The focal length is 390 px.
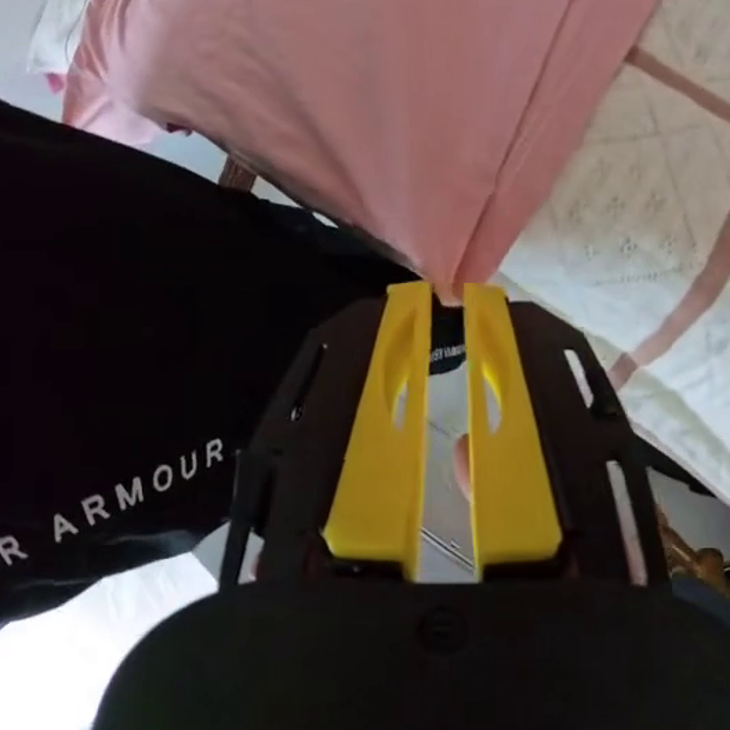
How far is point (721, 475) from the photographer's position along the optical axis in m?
0.15

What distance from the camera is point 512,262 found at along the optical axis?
0.582ft

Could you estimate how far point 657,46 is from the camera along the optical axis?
103 millimetres

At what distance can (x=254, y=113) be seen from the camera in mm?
229

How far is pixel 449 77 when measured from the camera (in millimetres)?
151

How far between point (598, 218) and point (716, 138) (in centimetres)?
6.9

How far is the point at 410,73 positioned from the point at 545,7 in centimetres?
7.6

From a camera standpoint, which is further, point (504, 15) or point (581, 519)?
point (504, 15)

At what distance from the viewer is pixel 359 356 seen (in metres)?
0.10

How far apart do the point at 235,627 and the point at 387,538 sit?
29mm

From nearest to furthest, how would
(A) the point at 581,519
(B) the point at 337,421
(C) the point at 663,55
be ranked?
(A) the point at 581,519 → (B) the point at 337,421 → (C) the point at 663,55

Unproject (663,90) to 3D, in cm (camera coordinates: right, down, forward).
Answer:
(12.5, -12.3, 10.8)

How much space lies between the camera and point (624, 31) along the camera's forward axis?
10.9 centimetres

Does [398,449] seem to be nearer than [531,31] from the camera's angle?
Yes

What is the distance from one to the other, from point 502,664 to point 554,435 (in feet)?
0.15

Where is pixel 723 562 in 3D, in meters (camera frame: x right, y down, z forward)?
(0.737, 0.454, 0.523)

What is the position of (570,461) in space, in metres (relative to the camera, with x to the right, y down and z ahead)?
(0.039, 0.019, 0.066)

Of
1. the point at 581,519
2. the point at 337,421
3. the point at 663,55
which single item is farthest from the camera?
the point at 663,55

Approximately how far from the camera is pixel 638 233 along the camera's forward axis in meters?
0.13

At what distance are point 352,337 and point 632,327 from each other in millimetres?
135

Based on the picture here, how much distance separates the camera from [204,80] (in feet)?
0.81

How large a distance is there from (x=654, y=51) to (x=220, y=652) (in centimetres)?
24.6
